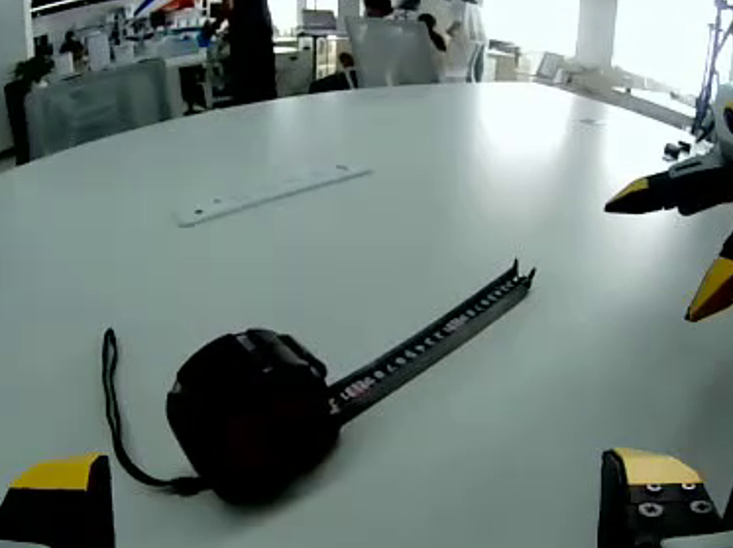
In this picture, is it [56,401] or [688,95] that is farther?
[688,95]

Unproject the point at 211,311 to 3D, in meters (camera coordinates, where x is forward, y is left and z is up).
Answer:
(0.337, 0.131, -0.032)

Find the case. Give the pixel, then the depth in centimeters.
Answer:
(252, 411), 17.7 centimeters

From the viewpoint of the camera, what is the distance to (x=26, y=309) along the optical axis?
1.034ft

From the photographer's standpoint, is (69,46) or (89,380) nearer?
(89,380)

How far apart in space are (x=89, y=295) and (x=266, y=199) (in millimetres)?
251

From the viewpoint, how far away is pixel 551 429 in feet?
0.802

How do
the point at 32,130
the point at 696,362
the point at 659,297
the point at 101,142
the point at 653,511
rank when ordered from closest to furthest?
the point at 653,511 → the point at 696,362 → the point at 659,297 → the point at 101,142 → the point at 32,130

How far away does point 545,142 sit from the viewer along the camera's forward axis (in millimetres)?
792

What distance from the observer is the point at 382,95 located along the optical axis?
3.612ft

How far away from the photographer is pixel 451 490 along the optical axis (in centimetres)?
21.3

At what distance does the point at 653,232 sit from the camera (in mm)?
480

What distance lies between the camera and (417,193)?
539 millimetres

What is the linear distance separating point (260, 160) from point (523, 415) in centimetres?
54.3

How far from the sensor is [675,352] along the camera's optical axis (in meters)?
0.293

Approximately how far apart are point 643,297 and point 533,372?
7.13 inches

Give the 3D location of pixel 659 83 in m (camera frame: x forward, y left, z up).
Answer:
(3.651, -3.449, 2.211)

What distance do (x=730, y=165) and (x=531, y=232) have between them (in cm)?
25.2
